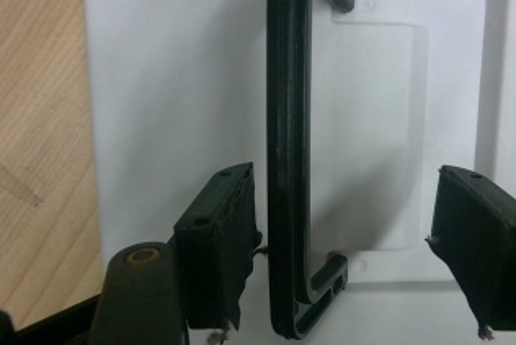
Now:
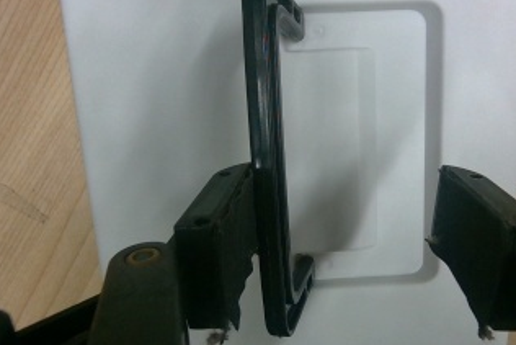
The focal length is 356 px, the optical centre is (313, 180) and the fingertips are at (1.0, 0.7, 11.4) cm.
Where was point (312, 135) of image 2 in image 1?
[353, 121]
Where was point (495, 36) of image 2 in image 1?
out of view
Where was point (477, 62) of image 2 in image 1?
out of view
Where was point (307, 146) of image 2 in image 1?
[344, 133]
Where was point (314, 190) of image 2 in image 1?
[346, 183]
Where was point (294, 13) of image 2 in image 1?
out of view
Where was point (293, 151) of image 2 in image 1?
[323, 139]
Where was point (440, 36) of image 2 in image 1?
[502, 17]
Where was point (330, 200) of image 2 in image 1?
[364, 195]
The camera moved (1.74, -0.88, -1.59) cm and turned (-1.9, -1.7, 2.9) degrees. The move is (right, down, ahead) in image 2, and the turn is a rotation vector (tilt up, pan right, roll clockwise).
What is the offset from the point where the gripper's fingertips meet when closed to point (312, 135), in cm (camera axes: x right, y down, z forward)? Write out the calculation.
Same point in image 1: (353, 121)
Lens distortion: small
Corrected for the turn = (353, 121) rotated by (1.9, 1.7, -2.9) degrees = (361, 106)
Parallax in x = 361 - 312 = 49 px
Pixels from centre = 361 - 313 = 48 px
Depth = (focal length · move right - pixels from centre · move ahead) / parallax = (356 · 1.74 - 48 · (-1.59)) / 49 = (619.44 - (-76.32)) / 49 = 695.76 / 49 = 14.2 cm
Right of the camera = (x - centre x) · depth / focal length = (312 - 313) · 14.2 / 356 = 0.0 cm
Down from the camera = (y - centre y) · depth / focal length = (135 - 180) · 14.2 / 356 = -1.8 cm
Offset = (right, down, depth) - fingertips = (0.0, -1.8, 14.2) - (1.0, 0.7, 11.4) = (-1.0, -2.5, 2.8) cm
Between the fingers? no
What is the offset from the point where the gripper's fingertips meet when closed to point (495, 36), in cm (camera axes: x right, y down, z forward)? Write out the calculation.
Same point in image 1: out of view, so can't triangulate
Estimated depth ≈ 13.0 cm
Right of the camera = (x - centre x) · depth / focal length = (495 - 313) · 13.0 / 356 = 6.6 cm
Down from the camera = (y - centre y) · depth / focal length = (36 - 180) · 13.0 / 356 = -5.3 cm
Offset = (right, down, depth) - fingertips = (6.6, -5.3, 13.0) - (1.0, 0.7, 11.4) = (5.6, -6.0, 1.6) cm
Between the fingers? no
